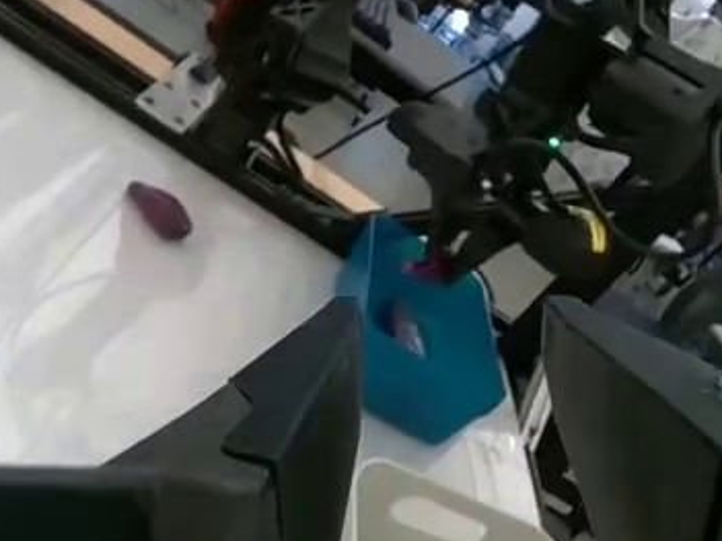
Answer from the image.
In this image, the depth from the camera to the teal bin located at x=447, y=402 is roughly 47.9 cm.
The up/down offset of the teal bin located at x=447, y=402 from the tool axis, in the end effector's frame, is 23.0 cm down.
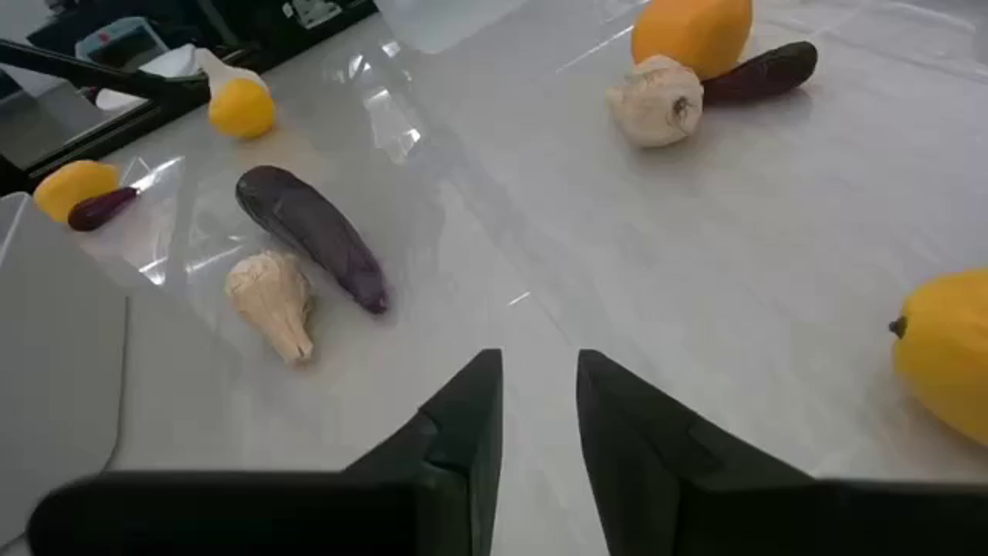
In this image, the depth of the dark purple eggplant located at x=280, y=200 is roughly 29.1 cm.
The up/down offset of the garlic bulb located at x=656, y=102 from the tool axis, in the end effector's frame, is 5.2 cm up.
